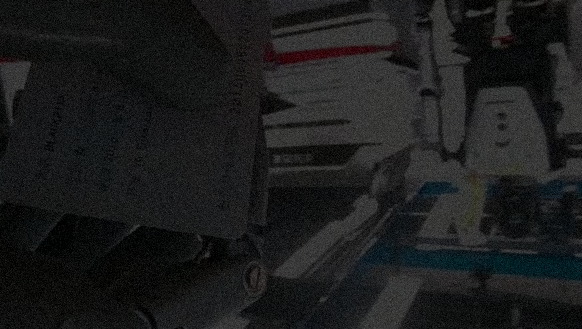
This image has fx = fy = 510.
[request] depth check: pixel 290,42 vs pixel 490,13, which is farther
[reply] Pixel 290,42.
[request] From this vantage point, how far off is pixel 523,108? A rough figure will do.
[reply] 1.9 m or so.
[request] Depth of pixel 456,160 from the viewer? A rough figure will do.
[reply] The camera is 2.2 m from pixel 456,160.
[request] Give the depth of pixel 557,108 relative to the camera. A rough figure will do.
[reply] The camera is 2.0 m from pixel 557,108.
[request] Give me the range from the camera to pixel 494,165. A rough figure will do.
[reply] That's 2.0 m.
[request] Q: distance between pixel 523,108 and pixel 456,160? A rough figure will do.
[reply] It comes to 0.3 m.
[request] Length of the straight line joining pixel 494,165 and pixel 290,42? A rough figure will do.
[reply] My estimate is 5.8 m.
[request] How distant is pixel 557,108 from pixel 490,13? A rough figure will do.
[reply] Straight line: 0.4 m.
